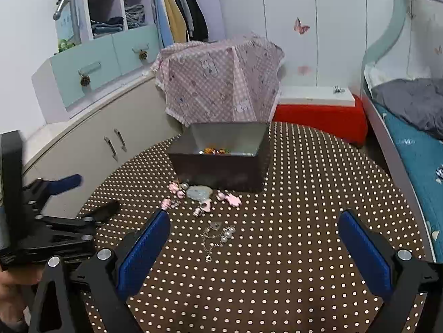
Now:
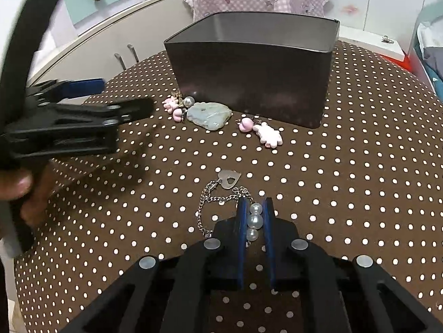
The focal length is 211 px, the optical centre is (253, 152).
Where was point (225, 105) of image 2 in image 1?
[208, 186]
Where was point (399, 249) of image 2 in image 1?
[312, 245]
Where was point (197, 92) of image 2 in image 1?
[189, 179]
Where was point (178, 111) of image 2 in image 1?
[180, 192]
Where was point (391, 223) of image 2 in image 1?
[306, 233]
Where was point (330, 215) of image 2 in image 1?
[269, 234]
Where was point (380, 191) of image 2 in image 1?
[298, 218]
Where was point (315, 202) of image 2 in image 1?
[261, 229]
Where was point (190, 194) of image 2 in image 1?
[197, 235]
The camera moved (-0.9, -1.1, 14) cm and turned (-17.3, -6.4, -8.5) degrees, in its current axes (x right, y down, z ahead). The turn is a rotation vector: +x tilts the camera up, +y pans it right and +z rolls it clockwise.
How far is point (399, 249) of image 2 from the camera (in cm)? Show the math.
Same point in image 1: (312, 245)
Lens distortion: too large to triangulate
Depth by eye ≈ 10.0 cm
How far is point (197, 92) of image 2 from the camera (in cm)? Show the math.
Same point in image 1: (189, 179)
Lens distortion: small
With the camera's turn undone = (189, 179) rotated by (17.3, 6.4, 8.5) degrees = (215, 107)
Parallax in x = 215 - 197 = 18 px
Pixels from centre = 215 - 253 = -38 px
Depth = (focal length × move right - pixels from centre × move ahead) / parallax = (211 × (-0.9) - (-38) × 14) / 18 = (-189.9 - (-532)) / 18 = 342.1 / 18 = 19.0 cm
